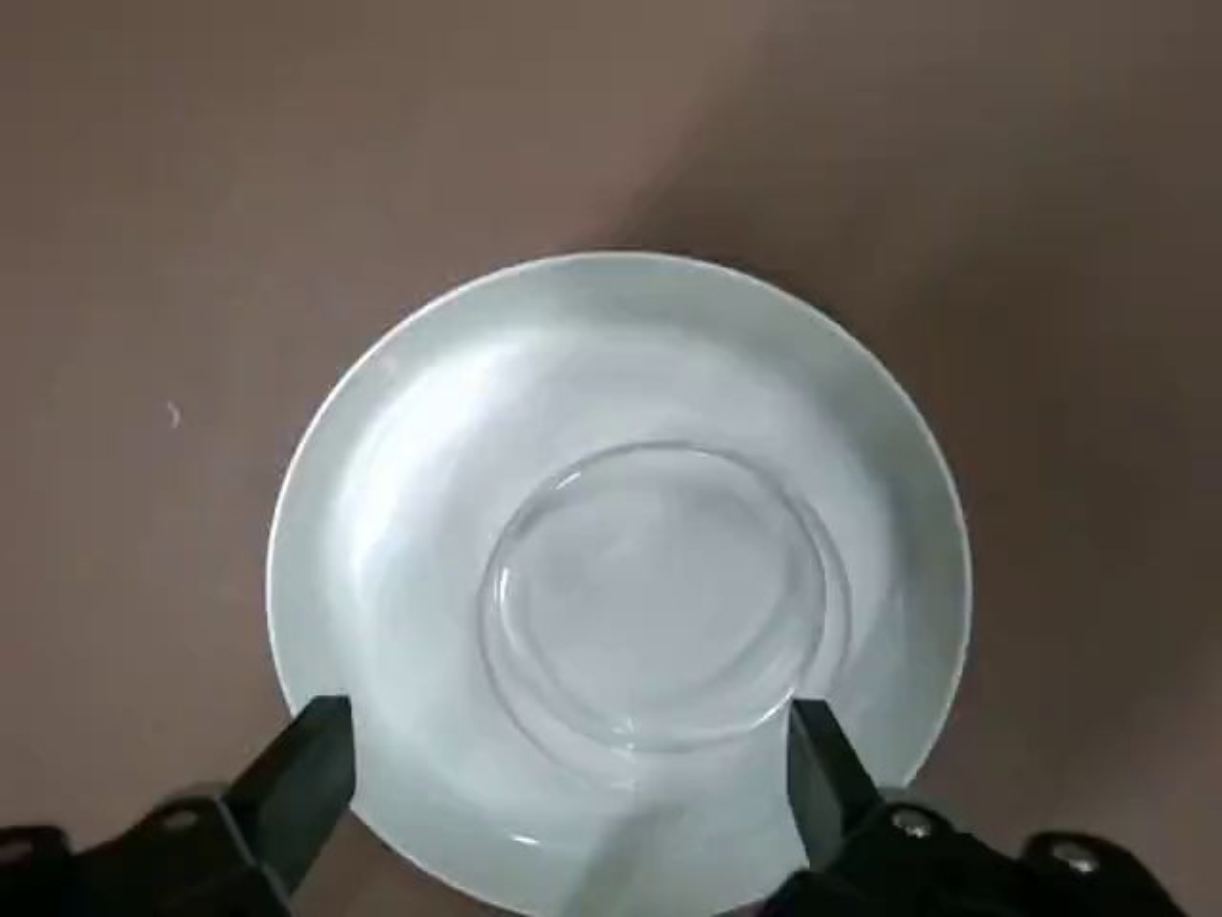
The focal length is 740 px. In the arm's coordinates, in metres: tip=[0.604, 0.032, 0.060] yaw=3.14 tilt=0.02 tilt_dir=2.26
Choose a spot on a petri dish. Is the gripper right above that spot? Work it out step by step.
Petri dish: at (661, 597)
Spot straight below the gripper: (585, 622)
Offset right in the image ≈ 0.021 m
Offset up in the image ≈ 0.007 m
Image right, in the arm's axes = (cos(yaw), sin(yaw)) = (cos(3.14), sin(3.14)) = (-1.000, 0.002)
Image up, in the arm's axes = (-sin(yaw), cos(yaw)) = (-0.002, -1.000)
Move = offset right · image right + offset up · image up = 0.021 · (-1.000, 0.002) + 0.007 · (-0.002, -1.000) = (-0.021, -0.007) m
New position = tip + move = (0.604, 0.032) + (-0.021, -0.007) = (0.583, 0.025) m
Length of the move = √((-0.021)² + (-0.007)²) = 0.022 m
Lined up (within 0.02 m)? 0.022 ≥ 0.02, so no
